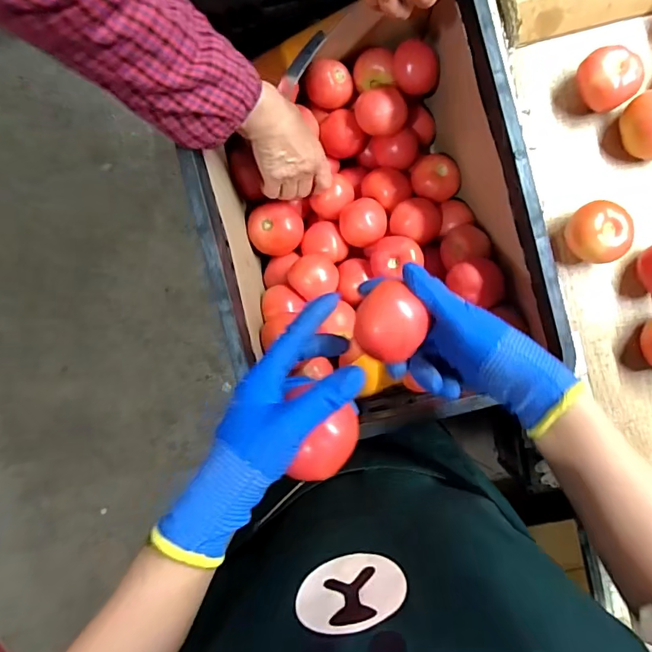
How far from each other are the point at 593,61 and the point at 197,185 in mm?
432

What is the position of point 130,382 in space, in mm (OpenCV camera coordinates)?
(-507, 141, 1288)

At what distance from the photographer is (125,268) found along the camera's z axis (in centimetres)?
125.0

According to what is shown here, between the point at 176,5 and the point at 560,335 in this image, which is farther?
the point at 560,335

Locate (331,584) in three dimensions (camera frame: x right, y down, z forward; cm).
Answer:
(0.6, 14.9, 27.8)

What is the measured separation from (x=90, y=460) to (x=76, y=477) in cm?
5.3

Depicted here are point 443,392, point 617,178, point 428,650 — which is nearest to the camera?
point 428,650

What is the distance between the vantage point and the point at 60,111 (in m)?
1.22

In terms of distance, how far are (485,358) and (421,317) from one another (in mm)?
55

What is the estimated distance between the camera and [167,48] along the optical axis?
354 millimetres

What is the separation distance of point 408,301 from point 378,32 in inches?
15.95

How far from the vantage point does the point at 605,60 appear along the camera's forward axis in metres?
0.43

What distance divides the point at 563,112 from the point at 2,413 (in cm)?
139.7

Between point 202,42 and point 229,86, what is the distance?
0.124 ft

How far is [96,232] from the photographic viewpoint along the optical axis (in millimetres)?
1242

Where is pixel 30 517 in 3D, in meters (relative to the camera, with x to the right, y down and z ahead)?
(-0.741, 0.478, 1.286)

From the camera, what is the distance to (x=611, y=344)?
0.50m

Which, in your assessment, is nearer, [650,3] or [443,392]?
[443,392]

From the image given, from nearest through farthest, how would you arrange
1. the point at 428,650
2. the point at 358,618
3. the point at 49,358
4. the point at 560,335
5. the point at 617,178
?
the point at 428,650
the point at 358,618
the point at 560,335
the point at 617,178
the point at 49,358

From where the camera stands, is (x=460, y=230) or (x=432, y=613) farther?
(x=460, y=230)

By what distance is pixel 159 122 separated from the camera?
1.359 ft

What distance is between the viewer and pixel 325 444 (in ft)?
1.05

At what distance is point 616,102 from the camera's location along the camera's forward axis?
446 millimetres
